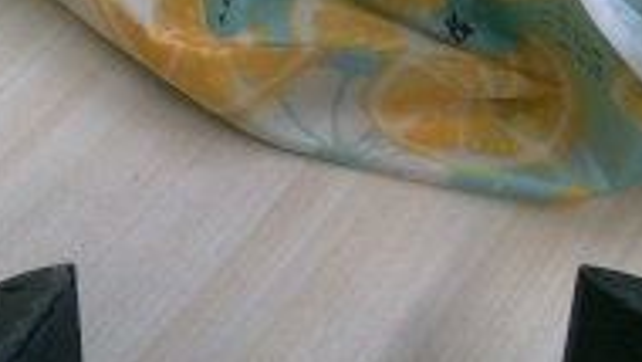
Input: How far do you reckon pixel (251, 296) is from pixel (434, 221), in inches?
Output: about 1.6 inches
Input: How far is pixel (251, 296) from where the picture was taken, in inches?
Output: about 5.3 inches
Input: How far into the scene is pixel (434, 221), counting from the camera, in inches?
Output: about 5.9 inches
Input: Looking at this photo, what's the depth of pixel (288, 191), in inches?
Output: about 5.8 inches
